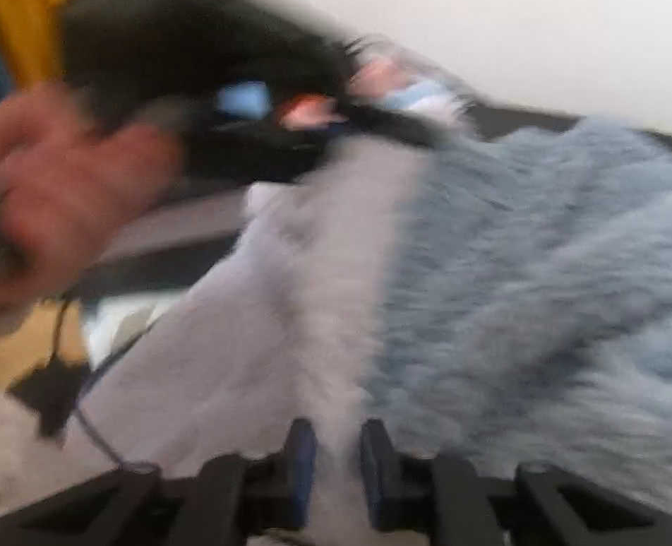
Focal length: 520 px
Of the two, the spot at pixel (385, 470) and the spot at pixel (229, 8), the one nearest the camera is the spot at pixel (385, 470).
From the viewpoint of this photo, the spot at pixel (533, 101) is 55.8 centimetres away.
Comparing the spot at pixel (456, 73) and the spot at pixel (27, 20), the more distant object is the spot at pixel (27, 20).
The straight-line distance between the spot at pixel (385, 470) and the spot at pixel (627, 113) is 50.0 centimetres.
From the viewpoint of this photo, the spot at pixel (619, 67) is 43.3 centimetres away.
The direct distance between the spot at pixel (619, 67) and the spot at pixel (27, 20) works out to 128.2 centimetres.
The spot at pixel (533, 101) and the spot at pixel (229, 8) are 47.1 centimetres apart.
